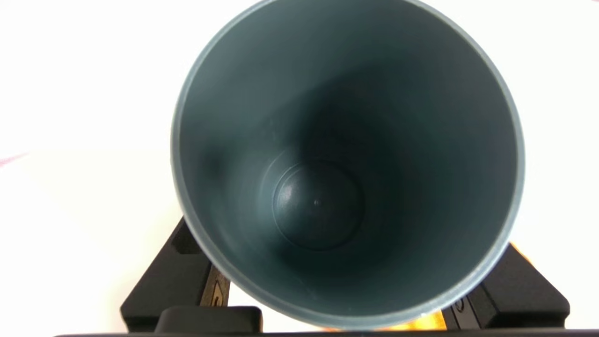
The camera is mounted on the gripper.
Farther one, pixel [98, 77] or pixel [554, 140]?
[1] pixel [98, 77]
[2] pixel [554, 140]
[1]
Give me the direct distance from pixel [521, 240] to pixel [552, 79].
[1] 125 millimeters
[2] 344 millimeters
[3] 208 millimeters
[3]
Which one is farther, camera-wise: pixel [568, 256] or pixel [552, 79]?
[1] pixel [568, 256]
[2] pixel [552, 79]
[2]
how about pixel [521, 240], is it farther than 600 millimeters from the camera
[1] No
[2] Yes
[1]
Can you tell how far pixel [555, 122] is from the camera?
[1] 73 millimeters
[2] 749 millimeters
[3] 344 millimeters
[4] 158 millimeters
[3]
Tell me how far into the scene pixel [96, 206] sits, measured from the camera.
[1] 173 millimeters
[2] 365 millimeters
[3] 82 millimeters
[2]
Next, the distance between pixel [554, 140] and pixel [98, 77].
[1] 587 millimeters
[2] 1168 millimeters
[1]
distance pixel [568, 256] and pixel [96, 206]
[1] 246 millimeters
[2] 521 millimeters
[2]
